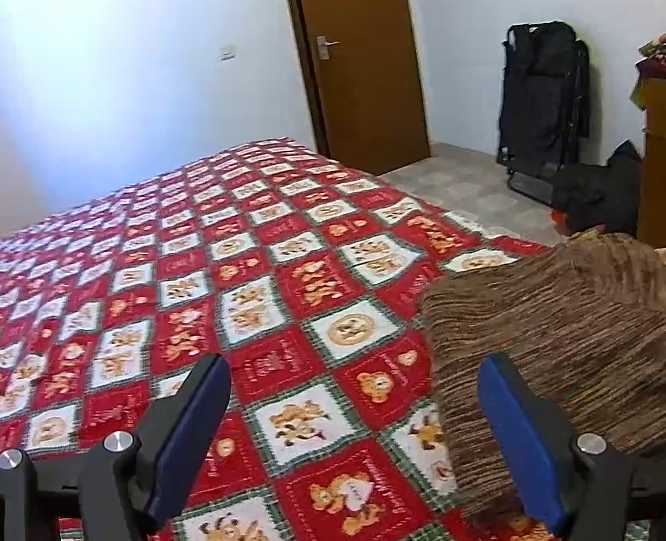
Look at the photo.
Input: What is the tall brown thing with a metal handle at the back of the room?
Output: It is a door.
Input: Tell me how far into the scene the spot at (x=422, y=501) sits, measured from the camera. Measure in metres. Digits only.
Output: 0.240
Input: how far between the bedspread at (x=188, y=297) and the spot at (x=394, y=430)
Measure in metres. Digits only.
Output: 0.381
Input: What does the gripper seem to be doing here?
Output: It seems to be reaching for or handling a piece of fabric on the bed.
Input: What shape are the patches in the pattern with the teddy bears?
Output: Square
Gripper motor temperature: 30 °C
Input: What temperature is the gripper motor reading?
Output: The gripper motor is reading 30 °C.
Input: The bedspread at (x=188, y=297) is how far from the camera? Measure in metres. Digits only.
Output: 0.569
